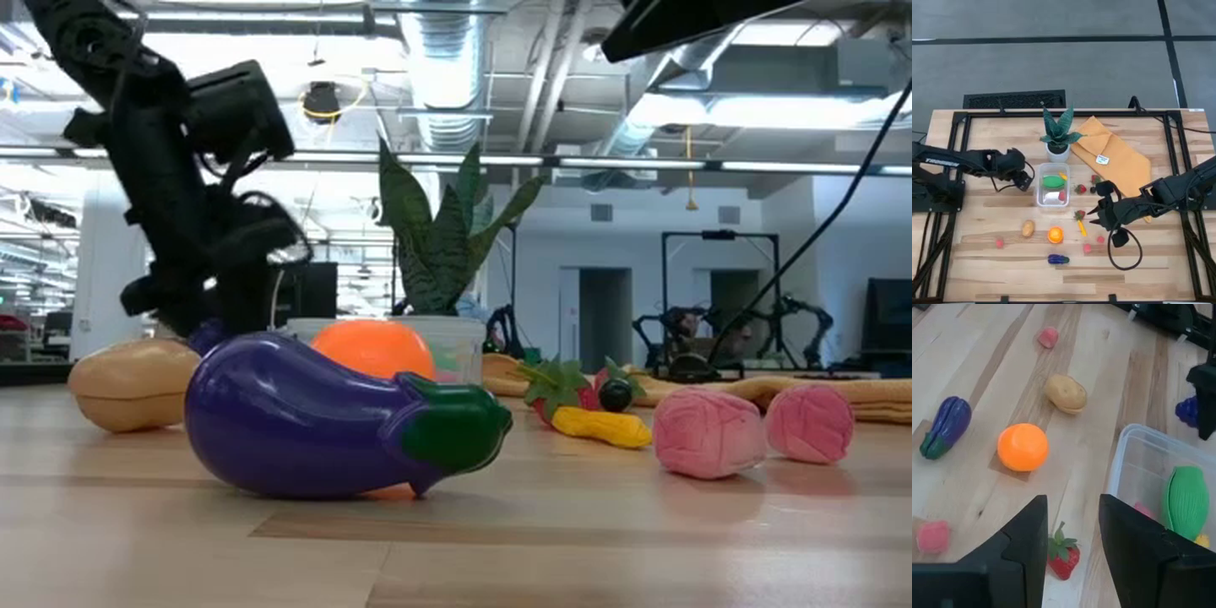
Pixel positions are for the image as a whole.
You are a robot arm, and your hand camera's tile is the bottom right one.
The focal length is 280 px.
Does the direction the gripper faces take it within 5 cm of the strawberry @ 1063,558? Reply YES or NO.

NO.

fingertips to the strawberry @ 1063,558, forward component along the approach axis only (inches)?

Roughly 4.2 in.

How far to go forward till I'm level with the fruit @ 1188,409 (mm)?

296 mm forward.

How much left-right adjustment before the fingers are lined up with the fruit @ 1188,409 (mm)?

From here, 189 mm to the right.

